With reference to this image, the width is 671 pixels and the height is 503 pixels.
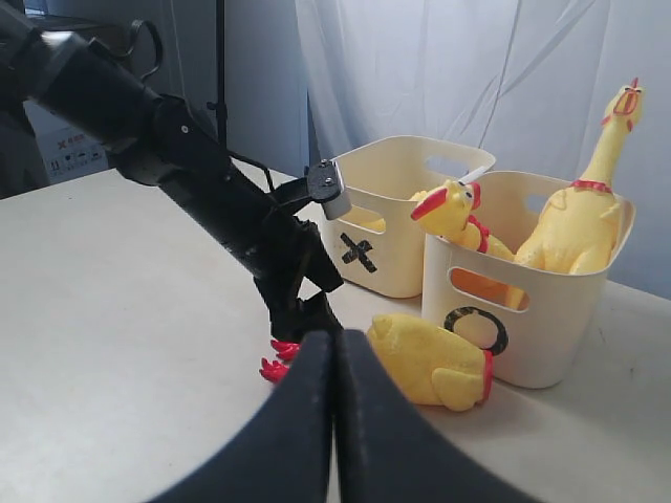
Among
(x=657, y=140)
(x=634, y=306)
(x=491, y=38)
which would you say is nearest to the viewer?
(x=634, y=306)

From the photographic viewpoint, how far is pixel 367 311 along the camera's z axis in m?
0.642

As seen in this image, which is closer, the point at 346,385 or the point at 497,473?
the point at 346,385

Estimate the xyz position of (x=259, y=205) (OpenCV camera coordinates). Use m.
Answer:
(-0.061, -0.019, 0.421)

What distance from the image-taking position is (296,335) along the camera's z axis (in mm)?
456

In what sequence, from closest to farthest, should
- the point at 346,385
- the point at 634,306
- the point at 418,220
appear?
the point at 346,385
the point at 418,220
the point at 634,306

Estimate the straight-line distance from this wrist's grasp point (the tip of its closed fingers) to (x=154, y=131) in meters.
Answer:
0.300

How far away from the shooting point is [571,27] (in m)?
0.770

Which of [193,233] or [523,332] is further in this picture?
[193,233]

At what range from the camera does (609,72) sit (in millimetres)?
758

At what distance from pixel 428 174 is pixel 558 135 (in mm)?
221

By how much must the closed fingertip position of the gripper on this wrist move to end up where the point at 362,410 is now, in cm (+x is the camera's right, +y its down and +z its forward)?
(0.3, -0.5, -3.8)

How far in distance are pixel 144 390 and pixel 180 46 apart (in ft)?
4.485

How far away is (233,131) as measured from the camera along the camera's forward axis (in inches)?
63.56

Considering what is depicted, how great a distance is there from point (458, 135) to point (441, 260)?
1.644ft

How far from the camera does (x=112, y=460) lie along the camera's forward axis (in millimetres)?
445

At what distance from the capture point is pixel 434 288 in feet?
1.792

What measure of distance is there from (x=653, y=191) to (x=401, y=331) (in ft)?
1.708

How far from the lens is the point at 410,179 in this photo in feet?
2.733

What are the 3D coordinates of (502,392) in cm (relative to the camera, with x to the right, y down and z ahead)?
(17.1, 16.5, 52.5)

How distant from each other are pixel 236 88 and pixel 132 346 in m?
1.095

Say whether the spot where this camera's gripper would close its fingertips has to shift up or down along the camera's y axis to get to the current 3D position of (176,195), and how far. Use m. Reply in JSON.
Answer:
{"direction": "up", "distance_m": 0.060}

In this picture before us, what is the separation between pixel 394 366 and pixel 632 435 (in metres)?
0.227

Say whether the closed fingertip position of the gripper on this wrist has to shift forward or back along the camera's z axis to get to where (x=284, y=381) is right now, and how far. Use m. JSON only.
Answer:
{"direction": "back", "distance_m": 0.029}

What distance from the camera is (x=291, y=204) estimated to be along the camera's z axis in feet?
1.485

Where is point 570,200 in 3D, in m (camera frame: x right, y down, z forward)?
(0.259, -0.031, 0.569)

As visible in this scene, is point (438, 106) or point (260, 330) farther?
point (438, 106)
